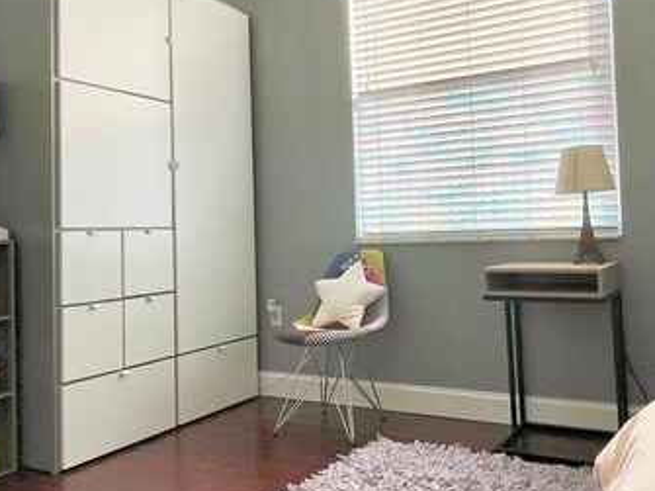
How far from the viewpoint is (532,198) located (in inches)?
115

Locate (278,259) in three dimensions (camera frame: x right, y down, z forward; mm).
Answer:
(-270, 66, 3714)

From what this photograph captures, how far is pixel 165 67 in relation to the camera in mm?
3204

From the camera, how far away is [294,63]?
142 inches

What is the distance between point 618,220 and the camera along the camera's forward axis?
8.89ft

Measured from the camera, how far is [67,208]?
2.76 meters

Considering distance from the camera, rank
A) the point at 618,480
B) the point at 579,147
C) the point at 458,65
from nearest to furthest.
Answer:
1. the point at 618,480
2. the point at 579,147
3. the point at 458,65

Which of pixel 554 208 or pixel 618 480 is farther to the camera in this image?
pixel 554 208

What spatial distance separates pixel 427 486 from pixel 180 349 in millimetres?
1510

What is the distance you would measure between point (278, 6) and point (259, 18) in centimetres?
15

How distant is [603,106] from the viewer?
273cm

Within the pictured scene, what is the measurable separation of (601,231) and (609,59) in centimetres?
78

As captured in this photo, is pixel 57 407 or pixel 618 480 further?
pixel 57 407

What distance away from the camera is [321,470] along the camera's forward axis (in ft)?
8.35

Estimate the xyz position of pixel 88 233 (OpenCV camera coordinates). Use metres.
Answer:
(-1.02, -0.06, 2.85)

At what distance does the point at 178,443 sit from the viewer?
10.0ft

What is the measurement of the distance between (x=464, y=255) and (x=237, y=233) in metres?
1.30

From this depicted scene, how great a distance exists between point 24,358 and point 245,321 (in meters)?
1.17

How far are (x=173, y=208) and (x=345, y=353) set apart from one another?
1161 millimetres

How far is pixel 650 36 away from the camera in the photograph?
8.48 ft

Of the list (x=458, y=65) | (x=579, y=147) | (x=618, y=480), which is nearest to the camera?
(x=618, y=480)

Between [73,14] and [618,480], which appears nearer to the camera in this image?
[618,480]

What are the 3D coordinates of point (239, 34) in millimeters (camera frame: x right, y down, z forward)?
(-505, -1240, 3654)
